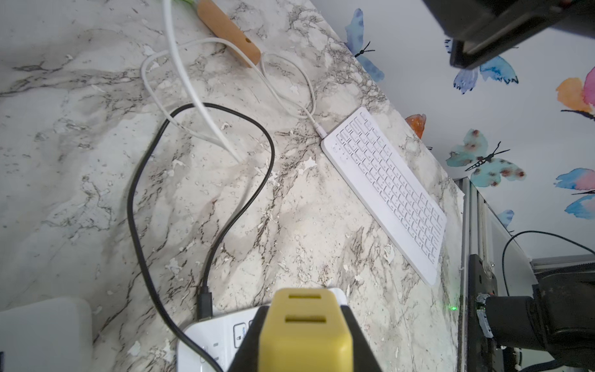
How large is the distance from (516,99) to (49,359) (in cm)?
67.8

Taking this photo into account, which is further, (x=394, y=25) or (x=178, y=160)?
(x=394, y=25)

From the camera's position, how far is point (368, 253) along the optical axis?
0.272m

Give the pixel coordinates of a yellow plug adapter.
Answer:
[304, 340]

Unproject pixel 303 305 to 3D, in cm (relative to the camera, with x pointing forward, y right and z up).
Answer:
(7.6, 0.2, -3.9)

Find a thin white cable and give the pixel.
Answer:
[308,113]

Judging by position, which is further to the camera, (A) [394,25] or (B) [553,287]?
(A) [394,25]

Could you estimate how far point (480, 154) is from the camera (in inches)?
19.76

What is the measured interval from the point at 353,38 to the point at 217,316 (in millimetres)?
563

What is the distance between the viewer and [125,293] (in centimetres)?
14.1

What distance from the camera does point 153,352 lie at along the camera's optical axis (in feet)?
0.450

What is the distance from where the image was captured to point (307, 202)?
24.9 centimetres

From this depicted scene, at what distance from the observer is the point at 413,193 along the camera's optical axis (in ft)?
1.231

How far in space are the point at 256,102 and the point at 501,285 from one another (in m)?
0.565

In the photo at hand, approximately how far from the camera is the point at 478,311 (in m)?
0.325

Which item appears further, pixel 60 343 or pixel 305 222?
pixel 305 222

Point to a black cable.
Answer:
(203,296)

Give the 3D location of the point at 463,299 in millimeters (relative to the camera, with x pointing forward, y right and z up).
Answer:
(344, 266, -171)

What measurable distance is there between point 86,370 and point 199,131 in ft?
0.569

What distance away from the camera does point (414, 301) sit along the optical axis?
284 millimetres
